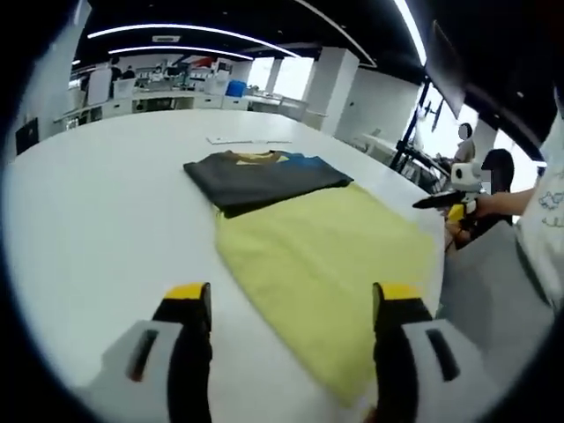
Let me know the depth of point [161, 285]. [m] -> The camera sees point [161, 285] at a depth of 0.127 metres.
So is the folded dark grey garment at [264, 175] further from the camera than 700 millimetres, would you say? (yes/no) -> no
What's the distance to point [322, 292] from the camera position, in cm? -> Point [322, 292] has a depth from the camera of 17.2 centimetres.
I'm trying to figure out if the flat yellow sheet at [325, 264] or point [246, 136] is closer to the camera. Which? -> Depth-wise, of the flat yellow sheet at [325, 264] and point [246, 136], the nearer is the flat yellow sheet at [325, 264].
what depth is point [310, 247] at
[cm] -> Looking through the camera, point [310, 247] is about 22.2 centimetres away.
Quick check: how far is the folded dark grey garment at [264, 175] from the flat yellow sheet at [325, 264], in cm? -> A straight line from the folded dark grey garment at [264, 175] to the flat yellow sheet at [325, 264] would be 19.6 centimetres long.
